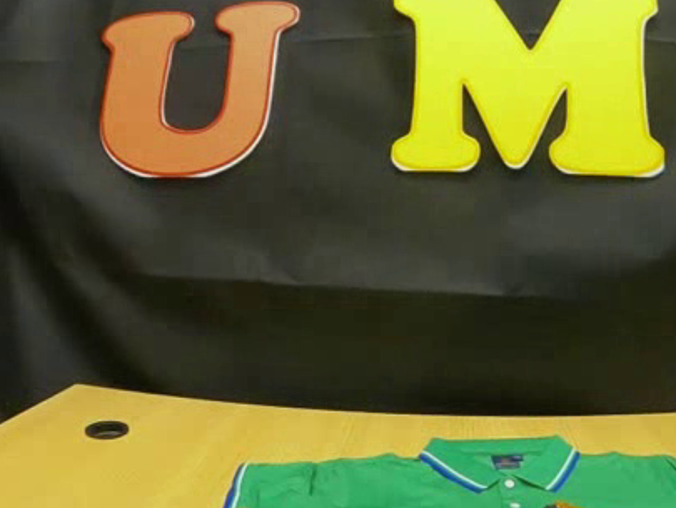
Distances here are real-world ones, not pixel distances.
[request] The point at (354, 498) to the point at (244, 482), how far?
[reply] 0.112m
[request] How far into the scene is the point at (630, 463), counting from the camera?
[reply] 0.441m
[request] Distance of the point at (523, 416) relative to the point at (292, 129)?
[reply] 0.532m
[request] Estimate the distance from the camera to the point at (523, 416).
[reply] 0.638m
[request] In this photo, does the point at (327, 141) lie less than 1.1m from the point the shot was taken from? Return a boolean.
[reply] true
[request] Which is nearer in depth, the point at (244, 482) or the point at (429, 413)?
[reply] the point at (244, 482)
